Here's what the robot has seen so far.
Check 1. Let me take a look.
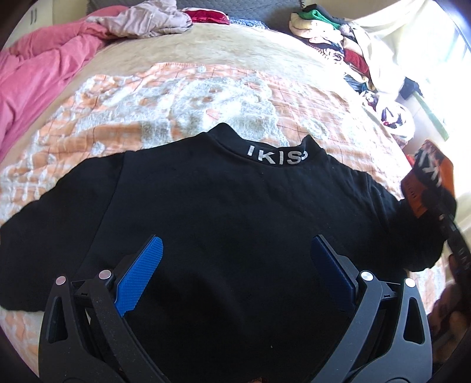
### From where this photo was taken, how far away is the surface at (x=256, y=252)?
162 millimetres.

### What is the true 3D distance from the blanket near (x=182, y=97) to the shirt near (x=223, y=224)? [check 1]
228 millimetres.

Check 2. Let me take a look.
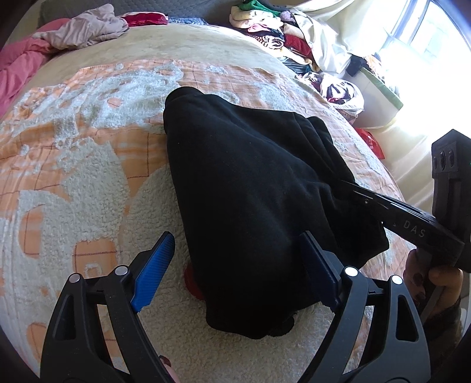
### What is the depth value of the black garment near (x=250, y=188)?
124 millimetres.

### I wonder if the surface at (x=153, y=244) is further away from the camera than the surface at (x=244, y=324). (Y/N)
Y.

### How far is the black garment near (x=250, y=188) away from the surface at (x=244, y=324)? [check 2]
94 millimetres.

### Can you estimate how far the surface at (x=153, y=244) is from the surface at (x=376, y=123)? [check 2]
1745 millimetres.

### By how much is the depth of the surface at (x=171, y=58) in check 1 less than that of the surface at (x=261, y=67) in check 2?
113 millimetres.

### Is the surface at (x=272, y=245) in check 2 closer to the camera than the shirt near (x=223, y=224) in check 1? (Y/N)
Y.

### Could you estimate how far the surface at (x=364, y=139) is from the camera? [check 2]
1134 millimetres.

